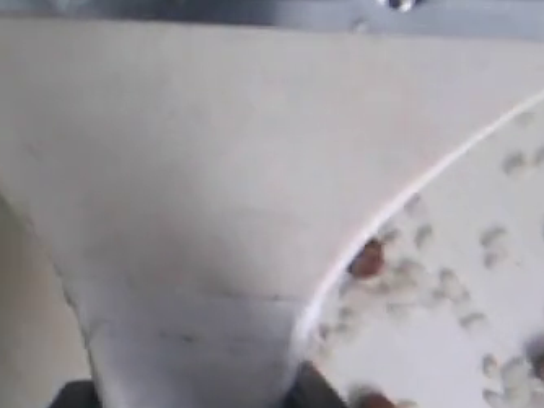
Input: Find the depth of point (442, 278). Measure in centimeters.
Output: 15.1 cm
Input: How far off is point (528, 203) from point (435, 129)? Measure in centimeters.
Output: 5.2 cm
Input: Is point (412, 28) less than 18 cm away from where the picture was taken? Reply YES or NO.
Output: YES
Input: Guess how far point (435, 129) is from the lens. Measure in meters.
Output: 0.105 m
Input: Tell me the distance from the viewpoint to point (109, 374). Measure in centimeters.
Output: 10.7 cm
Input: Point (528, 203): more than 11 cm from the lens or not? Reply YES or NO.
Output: YES
